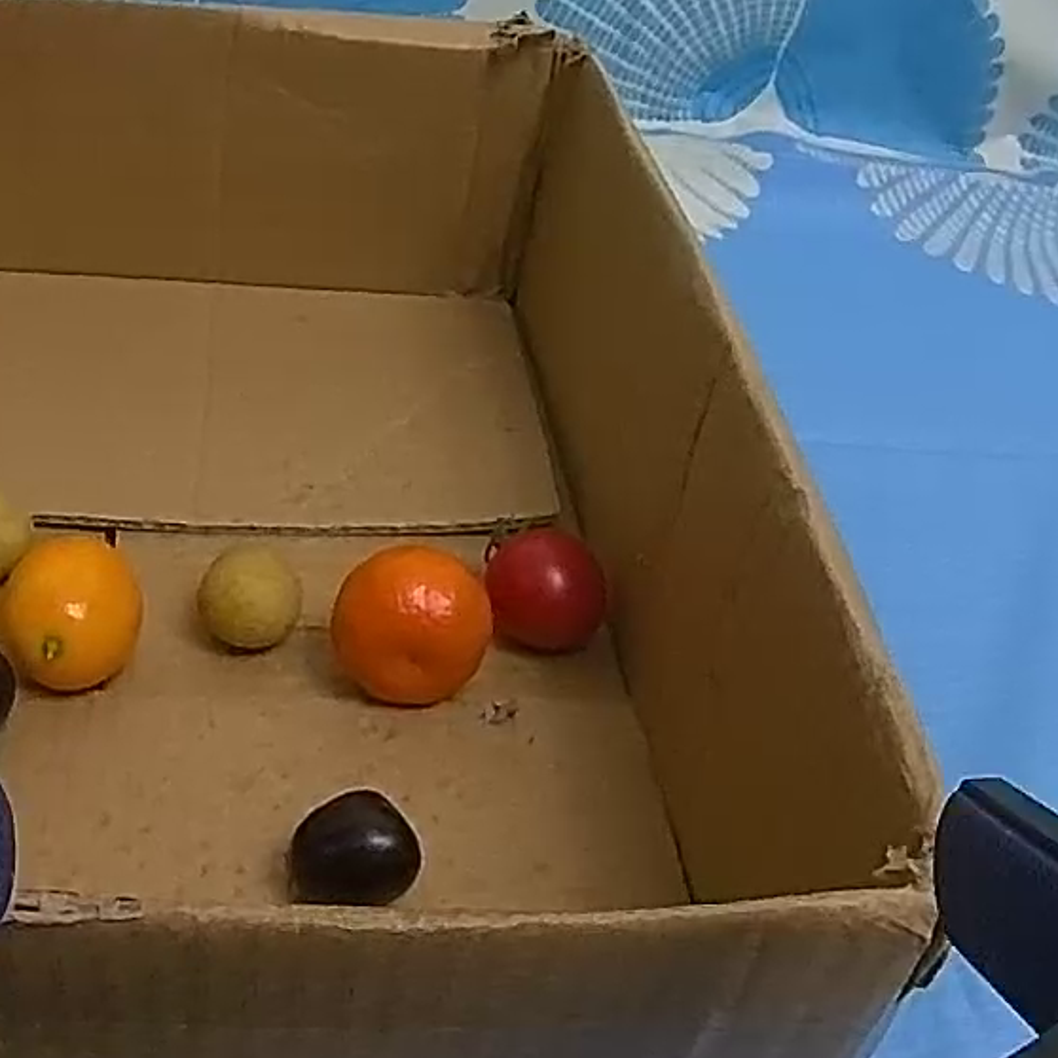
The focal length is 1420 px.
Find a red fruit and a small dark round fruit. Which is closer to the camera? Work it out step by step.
Red fruit: at (547, 584), depth ≈ 35.5 cm
Small dark round fruit: at (357, 850), depth ≈ 28.0 cm
Comparison: 28.0 < 35.5
Closer to the camera: small dark round fruit
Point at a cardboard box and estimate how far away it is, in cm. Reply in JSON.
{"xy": [179, 277], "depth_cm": 48.9}
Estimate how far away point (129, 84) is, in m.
0.44
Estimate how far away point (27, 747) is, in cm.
31.7
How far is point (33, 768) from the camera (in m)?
0.31
